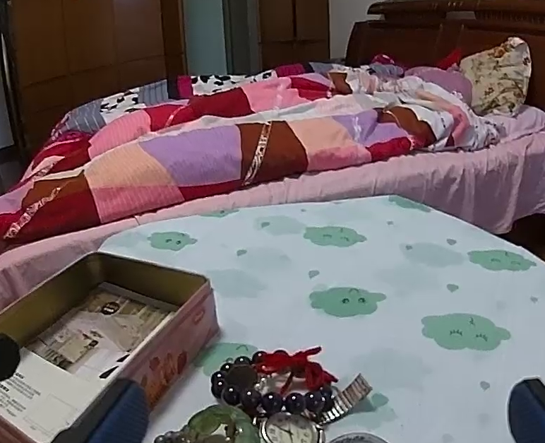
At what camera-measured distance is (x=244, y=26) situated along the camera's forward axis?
347.9 centimetres

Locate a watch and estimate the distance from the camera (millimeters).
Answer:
(291, 434), 231 millimeters

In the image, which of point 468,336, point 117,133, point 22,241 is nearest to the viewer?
point 468,336

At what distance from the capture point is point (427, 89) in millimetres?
1479

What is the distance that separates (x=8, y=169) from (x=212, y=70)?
2.258 meters

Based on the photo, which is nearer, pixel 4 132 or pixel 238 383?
pixel 238 383

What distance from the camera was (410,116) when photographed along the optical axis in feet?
4.415

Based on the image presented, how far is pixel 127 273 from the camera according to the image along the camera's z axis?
1.284ft

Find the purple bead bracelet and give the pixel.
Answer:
[266, 399]

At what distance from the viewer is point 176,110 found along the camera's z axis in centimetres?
129.0

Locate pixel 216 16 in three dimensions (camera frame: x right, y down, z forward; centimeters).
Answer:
(-58.2, -198.2, 385.0)

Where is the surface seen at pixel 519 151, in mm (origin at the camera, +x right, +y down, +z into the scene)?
(838, -258, 1301)

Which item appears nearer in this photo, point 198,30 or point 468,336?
point 468,336

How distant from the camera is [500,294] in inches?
13.26

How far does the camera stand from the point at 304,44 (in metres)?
3.484

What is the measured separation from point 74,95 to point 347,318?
328.7 centimetres

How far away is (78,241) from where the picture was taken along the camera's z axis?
2.978 ft

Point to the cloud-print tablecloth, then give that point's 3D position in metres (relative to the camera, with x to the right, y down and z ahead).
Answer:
(478,286), at (0.184, 0.057, 0.354)

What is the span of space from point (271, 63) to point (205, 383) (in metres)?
3.412

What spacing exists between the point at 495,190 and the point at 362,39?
6.182 feet
